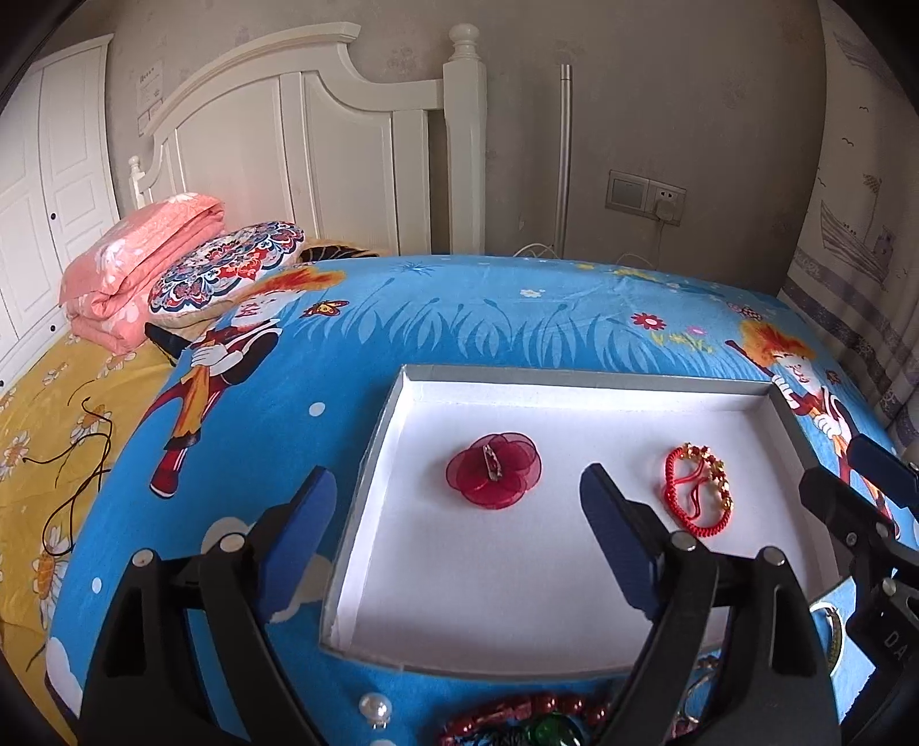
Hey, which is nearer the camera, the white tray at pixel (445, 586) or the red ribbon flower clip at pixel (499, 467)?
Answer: The white tray is closer to the camera.
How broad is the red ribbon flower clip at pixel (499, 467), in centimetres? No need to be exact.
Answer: 5 cm or so.
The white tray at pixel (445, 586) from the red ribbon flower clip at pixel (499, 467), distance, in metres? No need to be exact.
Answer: 0.07 m
